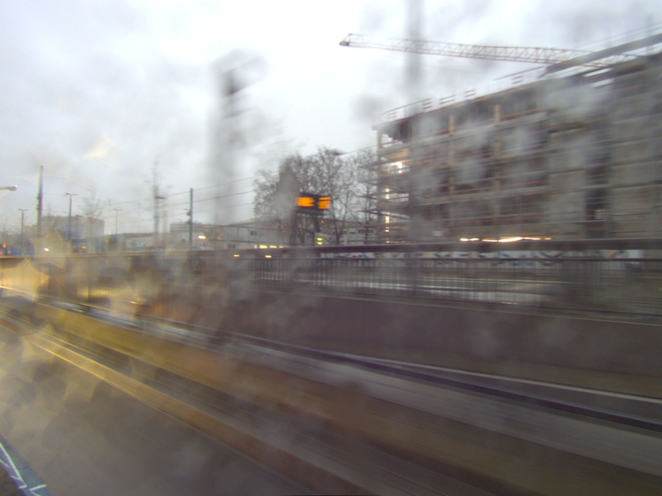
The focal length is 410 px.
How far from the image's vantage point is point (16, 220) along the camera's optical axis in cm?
4114

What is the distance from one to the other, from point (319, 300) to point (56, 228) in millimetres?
33288

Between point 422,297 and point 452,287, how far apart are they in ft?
6.96

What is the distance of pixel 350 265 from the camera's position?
10.7m

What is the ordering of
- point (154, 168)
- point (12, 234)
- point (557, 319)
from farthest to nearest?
1. point (12, 234)
2. point (154, 168)
3. point (557, 319)

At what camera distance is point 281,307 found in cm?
1214

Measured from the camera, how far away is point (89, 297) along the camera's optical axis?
23.3 feet

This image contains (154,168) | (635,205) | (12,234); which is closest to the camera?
(154,168)

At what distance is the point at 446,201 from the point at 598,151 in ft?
51.8

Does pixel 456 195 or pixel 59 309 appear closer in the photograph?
pixel 59 309

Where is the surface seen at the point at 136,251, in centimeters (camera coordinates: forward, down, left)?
(2783, 26, 1310)

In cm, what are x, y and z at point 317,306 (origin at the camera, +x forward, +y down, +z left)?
(1112, 153, 36)

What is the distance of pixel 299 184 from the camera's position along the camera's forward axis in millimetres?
62535

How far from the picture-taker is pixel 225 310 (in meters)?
13.9

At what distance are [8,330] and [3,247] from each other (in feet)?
168

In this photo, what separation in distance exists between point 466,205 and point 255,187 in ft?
155

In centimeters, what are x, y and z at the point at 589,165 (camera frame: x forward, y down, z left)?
(3773, -738, -2371)

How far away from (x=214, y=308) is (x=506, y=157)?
37.8 metres

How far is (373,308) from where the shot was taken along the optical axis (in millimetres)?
9702

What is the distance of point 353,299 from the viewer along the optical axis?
10.3 meters

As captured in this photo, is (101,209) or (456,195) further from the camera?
(456,195)

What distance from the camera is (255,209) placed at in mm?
66502

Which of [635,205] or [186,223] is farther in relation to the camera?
[186,223]
